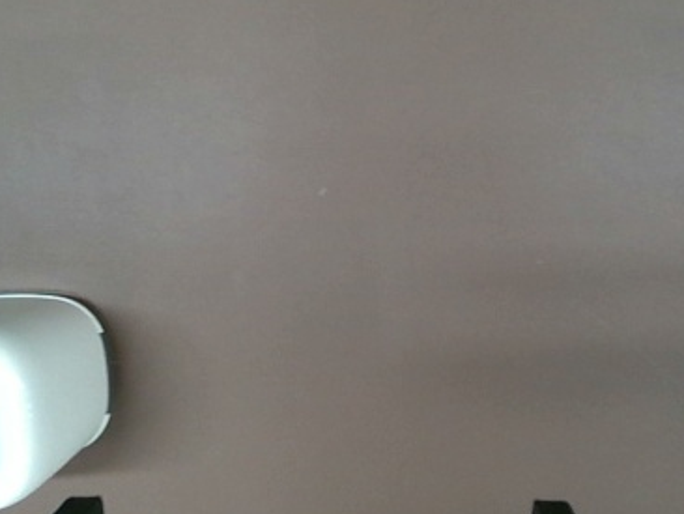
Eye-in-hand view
If I drew a straight line from point x=337, y=53 to point x=279, y=453, how long would it be, in millimeters?
=> About 348 mm.
Camera-to-point x=251, y=303 range, in millimeters?
=> I'd say 626 mm.
What's the range from the camera to point x=647, y=113, in millimeters?
=> Approximately 617 mm.
